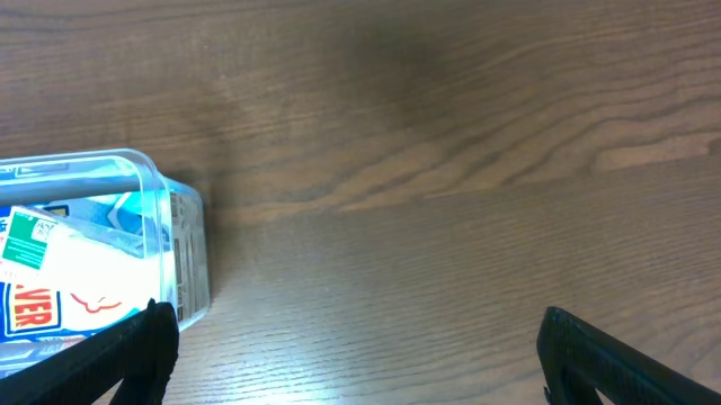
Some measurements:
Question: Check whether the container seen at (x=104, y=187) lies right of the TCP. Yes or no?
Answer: no

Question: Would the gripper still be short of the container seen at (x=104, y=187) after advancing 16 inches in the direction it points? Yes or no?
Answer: no

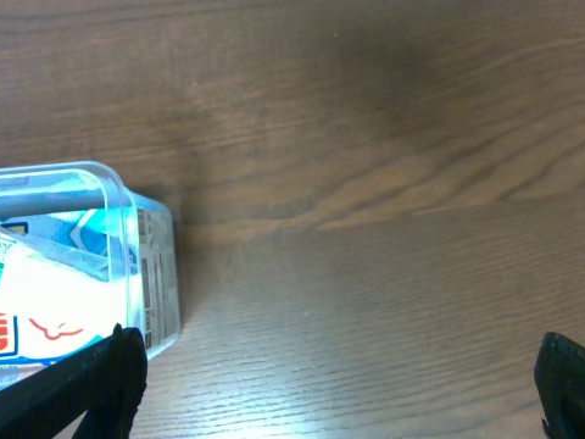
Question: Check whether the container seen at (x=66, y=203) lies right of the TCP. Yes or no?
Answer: no

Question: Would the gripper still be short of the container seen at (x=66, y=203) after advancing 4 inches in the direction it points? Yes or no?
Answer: yes

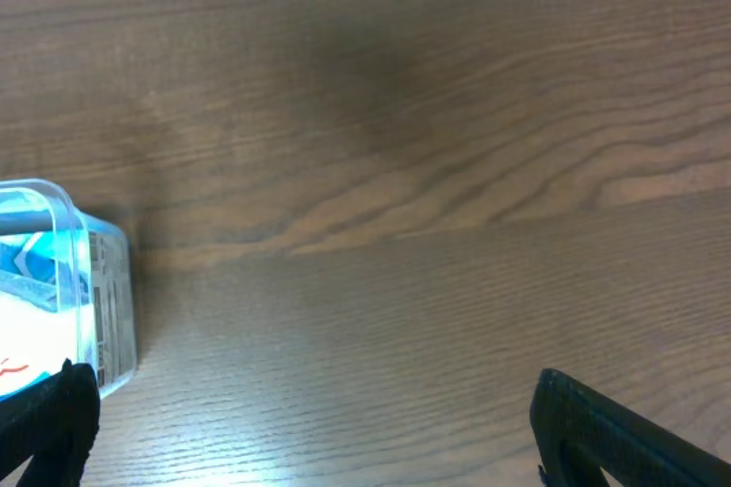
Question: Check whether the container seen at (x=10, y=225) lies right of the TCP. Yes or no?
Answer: no

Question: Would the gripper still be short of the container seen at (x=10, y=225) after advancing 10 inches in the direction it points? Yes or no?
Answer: no

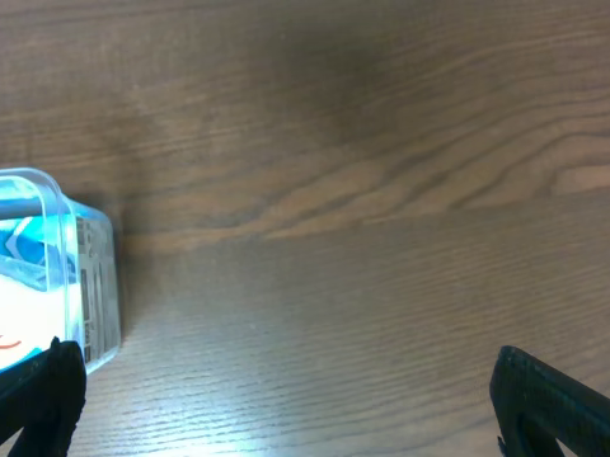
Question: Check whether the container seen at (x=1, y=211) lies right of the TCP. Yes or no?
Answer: no

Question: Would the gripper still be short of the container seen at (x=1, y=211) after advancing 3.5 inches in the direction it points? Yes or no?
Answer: yes

